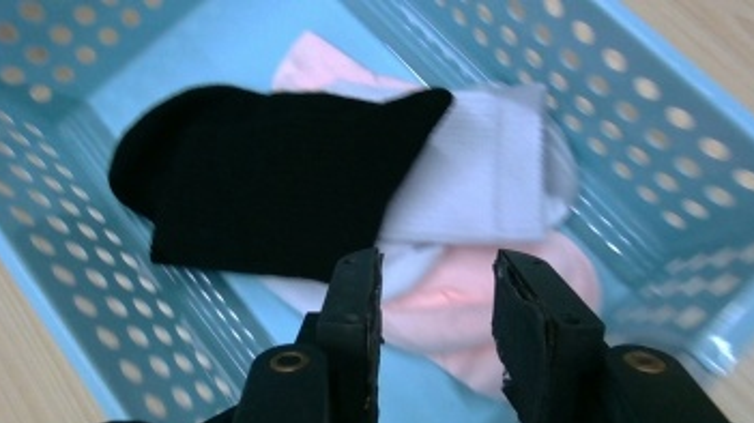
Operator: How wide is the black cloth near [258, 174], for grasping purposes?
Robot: 8.4 centimeters
